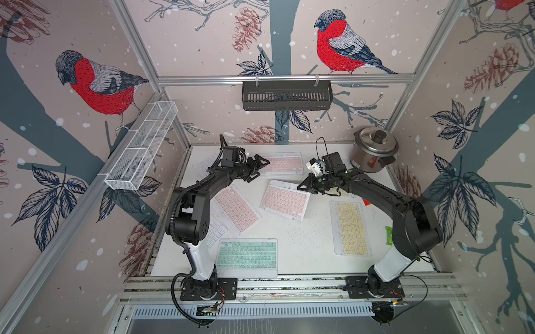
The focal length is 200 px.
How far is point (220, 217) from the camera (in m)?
0.939
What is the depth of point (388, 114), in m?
1.124
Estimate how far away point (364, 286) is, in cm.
74.8
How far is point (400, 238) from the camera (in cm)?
48.6
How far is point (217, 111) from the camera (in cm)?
111.4
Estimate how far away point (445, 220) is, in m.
0.793
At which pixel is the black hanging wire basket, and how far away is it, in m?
(315, 96), 0.952 m
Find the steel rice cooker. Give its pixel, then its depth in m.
(373, 149), 0.954 m
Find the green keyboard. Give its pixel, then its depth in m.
(237, 258), 0.821 m
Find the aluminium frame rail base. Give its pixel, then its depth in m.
(438, 290), 0.758 m
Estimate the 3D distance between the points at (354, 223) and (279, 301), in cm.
44.7
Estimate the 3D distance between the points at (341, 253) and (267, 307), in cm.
34.8
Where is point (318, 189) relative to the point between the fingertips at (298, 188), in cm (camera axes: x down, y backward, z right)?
-0.4, 7.5, 7.0
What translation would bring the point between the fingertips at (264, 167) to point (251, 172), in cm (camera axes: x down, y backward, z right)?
1.7, 9.1, -5.2
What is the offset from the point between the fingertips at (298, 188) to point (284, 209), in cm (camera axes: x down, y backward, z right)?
9.1, -0.4, -6.0
